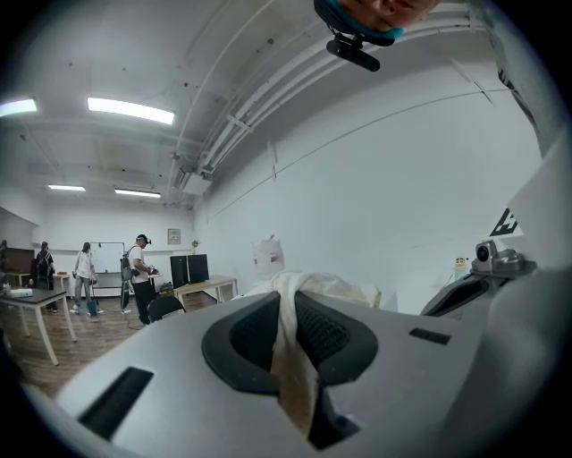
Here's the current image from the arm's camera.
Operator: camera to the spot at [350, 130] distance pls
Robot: 3.5 ft
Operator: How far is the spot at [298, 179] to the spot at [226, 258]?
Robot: 6.8 ft
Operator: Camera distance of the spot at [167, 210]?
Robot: 12.8 ft
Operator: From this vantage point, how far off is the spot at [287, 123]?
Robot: 5.2 ft
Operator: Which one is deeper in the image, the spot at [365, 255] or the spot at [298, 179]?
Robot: the spot at [298, 179]
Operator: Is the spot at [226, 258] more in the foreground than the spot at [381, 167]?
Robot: no
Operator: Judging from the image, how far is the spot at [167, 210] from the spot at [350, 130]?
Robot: 18.3 ft
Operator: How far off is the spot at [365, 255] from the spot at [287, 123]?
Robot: 6.1 ft
